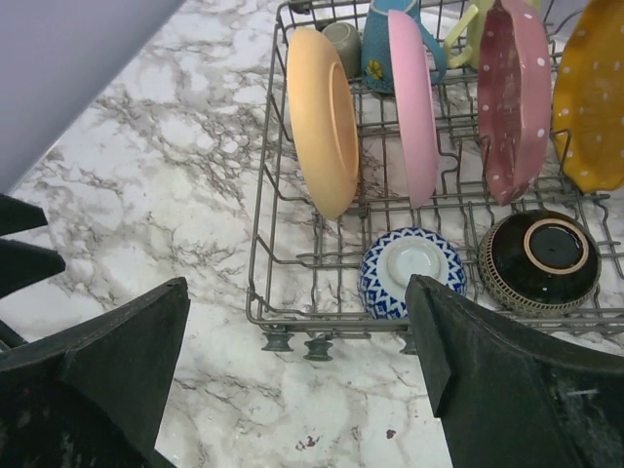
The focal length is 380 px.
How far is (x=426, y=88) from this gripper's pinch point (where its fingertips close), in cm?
24.0

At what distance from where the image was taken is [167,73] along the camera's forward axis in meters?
0.646

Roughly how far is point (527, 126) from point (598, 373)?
0.296m

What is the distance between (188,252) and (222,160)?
0.469 ft

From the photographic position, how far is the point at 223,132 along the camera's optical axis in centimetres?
56.8

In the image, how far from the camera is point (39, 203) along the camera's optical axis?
1.887 ft

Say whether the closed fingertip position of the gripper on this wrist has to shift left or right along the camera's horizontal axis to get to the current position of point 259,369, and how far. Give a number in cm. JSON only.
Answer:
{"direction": "left", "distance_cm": 5.5}

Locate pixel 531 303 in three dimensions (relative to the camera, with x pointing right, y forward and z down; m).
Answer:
(0.205, 0.359, 0.063)

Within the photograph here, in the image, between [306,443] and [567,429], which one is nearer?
[567,429]

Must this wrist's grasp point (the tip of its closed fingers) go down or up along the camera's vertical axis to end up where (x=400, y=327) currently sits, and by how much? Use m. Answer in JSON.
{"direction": "down", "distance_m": 0.061}

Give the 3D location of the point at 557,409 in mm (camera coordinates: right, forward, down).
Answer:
(39, 61, 28)

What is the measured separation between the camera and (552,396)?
0.063 meters

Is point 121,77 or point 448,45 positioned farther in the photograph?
point 121,77

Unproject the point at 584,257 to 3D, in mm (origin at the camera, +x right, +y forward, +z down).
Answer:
(240, 337, 19)

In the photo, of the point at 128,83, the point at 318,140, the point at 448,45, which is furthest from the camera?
the point at 128,83

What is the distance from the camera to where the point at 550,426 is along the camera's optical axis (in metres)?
0.064

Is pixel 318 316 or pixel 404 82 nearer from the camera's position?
pixel 404 82

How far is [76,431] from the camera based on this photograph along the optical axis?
3.17 inches

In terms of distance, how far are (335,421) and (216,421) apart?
127 mm

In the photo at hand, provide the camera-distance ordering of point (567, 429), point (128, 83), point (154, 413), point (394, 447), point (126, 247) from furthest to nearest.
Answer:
point (128, 83) > point (126, 247) > point (394, 447) > point (154, 413) > point (567, 429)

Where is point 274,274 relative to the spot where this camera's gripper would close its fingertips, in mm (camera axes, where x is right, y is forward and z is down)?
(-43, 311, 26)

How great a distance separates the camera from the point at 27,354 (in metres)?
0.079

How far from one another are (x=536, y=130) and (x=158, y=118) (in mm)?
533

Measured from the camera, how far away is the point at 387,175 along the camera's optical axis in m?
0.487

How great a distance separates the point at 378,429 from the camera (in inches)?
14.68

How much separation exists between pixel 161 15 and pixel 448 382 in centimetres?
84.9

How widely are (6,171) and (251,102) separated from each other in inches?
16.58
